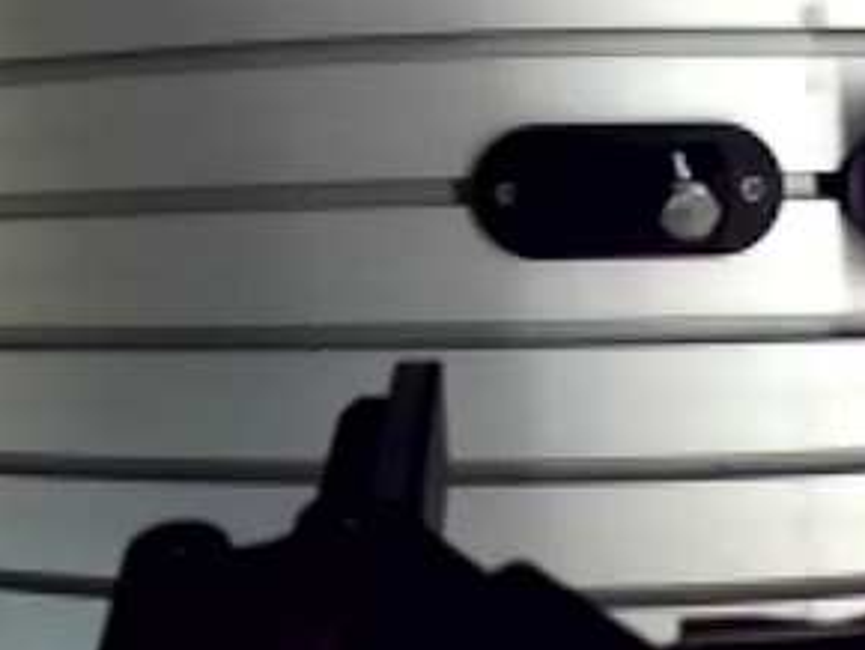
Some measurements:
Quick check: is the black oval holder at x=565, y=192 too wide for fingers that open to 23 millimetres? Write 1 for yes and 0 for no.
1
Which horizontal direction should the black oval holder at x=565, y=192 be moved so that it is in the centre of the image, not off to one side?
left
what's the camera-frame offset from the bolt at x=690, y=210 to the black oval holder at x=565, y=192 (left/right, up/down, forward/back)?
left by 36 millimetres, up by 7 millimetres, forward by 39 millimetres
